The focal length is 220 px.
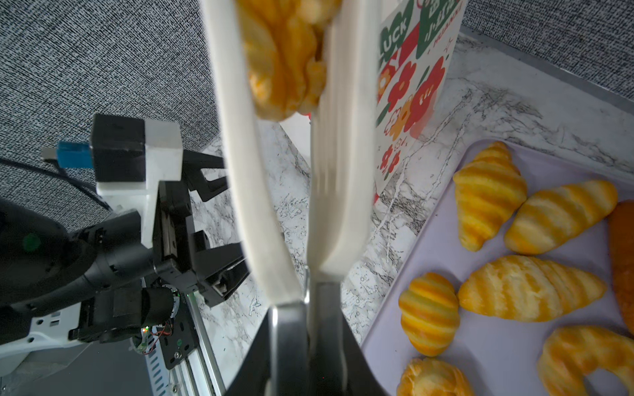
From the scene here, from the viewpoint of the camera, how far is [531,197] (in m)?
0.303

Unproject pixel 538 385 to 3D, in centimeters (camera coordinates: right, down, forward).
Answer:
(24.8, 19.6, 27.0)

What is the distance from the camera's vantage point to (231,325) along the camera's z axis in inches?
15.63

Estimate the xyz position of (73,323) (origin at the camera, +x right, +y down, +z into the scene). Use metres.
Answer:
(-0.325, 0.157, 0.290)

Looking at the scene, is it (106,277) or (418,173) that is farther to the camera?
(418,173)

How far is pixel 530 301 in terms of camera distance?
258 millimetres

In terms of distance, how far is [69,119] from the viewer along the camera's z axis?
1.322 ft

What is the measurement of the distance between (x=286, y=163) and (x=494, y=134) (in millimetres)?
358

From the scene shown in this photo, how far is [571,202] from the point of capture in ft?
0.914

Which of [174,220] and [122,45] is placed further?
[122,45]

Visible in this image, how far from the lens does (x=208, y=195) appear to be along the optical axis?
264 millimetres

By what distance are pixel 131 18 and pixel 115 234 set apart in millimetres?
400

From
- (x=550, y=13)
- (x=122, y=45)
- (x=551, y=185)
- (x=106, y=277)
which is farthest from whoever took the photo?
(x=122, y=45)

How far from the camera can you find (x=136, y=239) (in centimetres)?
18.1

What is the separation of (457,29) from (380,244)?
0.280 m

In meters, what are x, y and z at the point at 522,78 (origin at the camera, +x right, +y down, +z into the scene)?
(0.332, -0.181, 0.371)

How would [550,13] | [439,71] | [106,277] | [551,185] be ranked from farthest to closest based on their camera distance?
[550,13] → [551,185] → [439,71] → [106,277]

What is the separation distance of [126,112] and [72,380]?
53.6 centimetres

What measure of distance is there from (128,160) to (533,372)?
0.441 meters

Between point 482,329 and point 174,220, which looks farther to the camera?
point 482,329

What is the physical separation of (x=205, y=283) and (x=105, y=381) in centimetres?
49.6

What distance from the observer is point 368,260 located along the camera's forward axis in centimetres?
36.1

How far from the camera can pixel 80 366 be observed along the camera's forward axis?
45.9 centimetres
